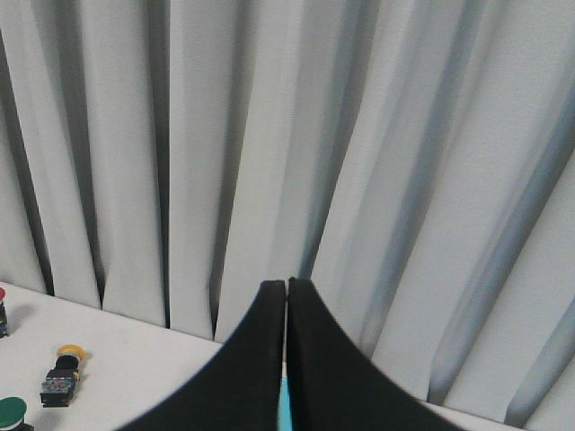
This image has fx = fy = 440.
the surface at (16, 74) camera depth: 22.0 inches
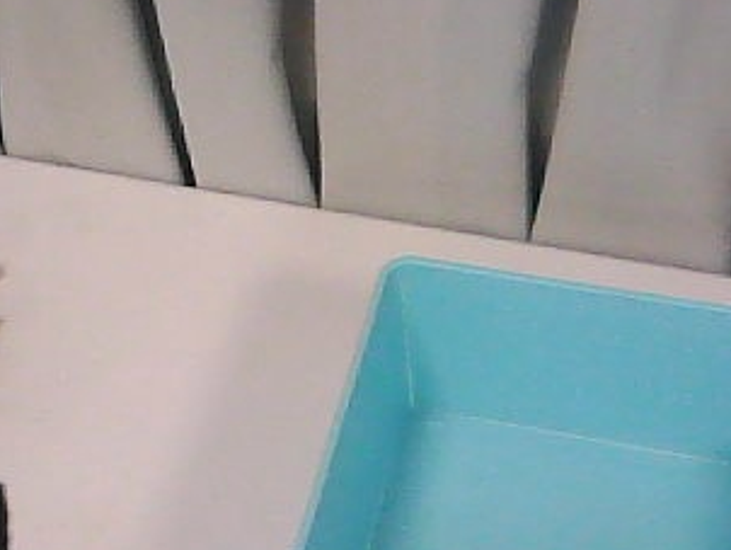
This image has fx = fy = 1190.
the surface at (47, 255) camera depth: 26.7 inches
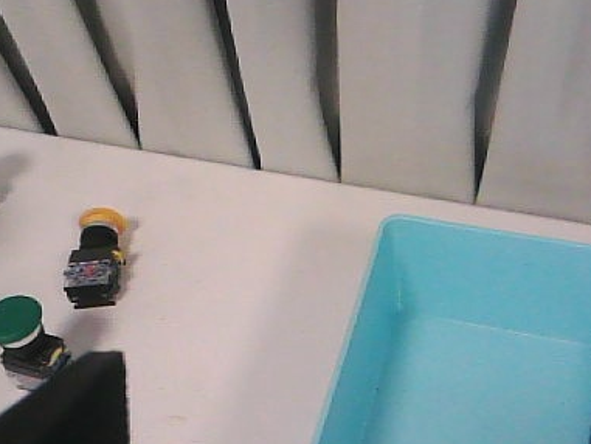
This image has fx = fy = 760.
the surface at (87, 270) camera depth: 24.2 inches
